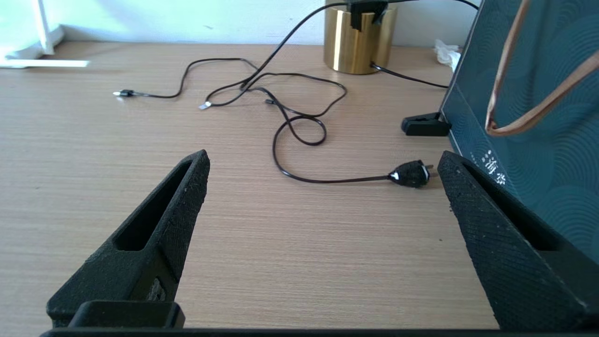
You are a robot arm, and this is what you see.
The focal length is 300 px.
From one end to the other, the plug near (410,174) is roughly 4.6 cm.
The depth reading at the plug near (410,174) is 34.5 cm.
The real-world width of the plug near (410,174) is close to 3.0 cm.
